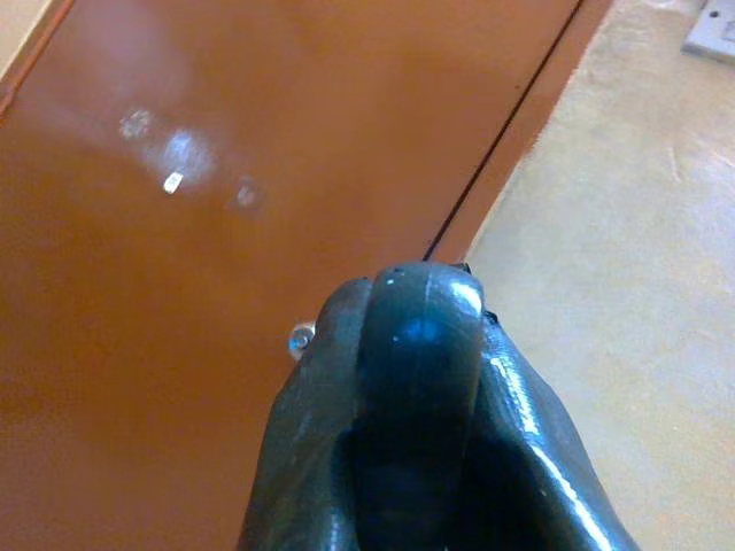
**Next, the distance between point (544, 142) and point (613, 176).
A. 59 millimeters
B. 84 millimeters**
B. 84 millimeters

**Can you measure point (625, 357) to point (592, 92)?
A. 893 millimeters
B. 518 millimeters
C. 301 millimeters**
C. 301 millimeters

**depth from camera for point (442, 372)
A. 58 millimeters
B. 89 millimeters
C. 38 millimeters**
A. 58 millimeters

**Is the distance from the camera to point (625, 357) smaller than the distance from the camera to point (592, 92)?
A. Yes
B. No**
A. Yes

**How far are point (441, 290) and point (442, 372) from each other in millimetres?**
11 millimeters.

